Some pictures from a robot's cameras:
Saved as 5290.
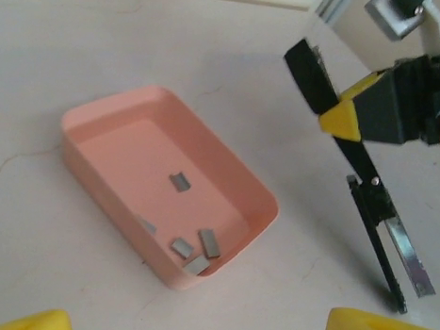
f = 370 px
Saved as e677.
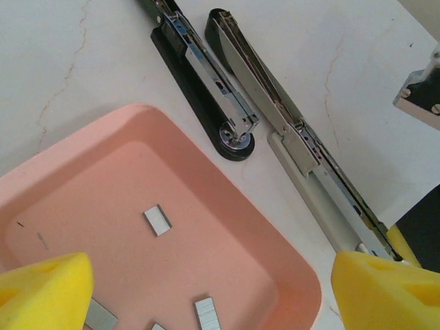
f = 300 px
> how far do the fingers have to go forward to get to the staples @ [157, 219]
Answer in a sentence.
The remaining forward travel before the fingers are even with the staples @ [157, 219] is 0.10 m.
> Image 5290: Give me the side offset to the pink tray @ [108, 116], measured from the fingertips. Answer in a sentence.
The lateral shift required before the jaws line up with the pink tray @ [108, 116] is 0.08 m left.
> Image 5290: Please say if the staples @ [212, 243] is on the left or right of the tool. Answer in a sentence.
To line up with the staples @ [212, 243], the gripper must shift right.
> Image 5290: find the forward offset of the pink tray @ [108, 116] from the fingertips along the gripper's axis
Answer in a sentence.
The remaining forward travel before the fingers are even with the pink tray @ [108, 116] is 0.27 m.
